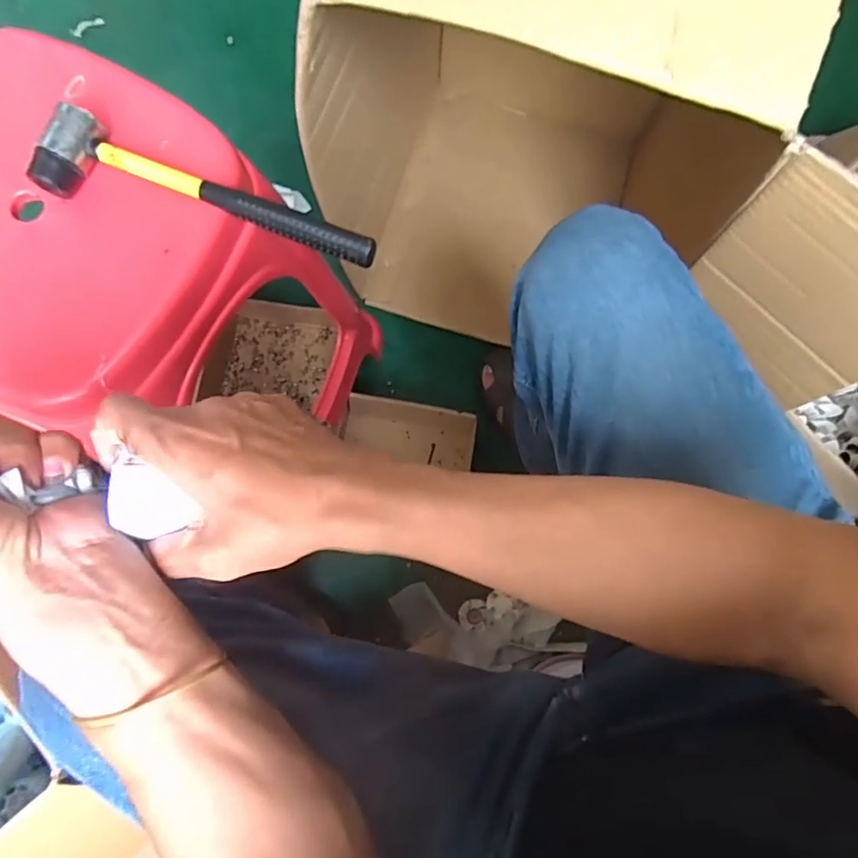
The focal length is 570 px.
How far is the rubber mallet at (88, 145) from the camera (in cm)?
40.6
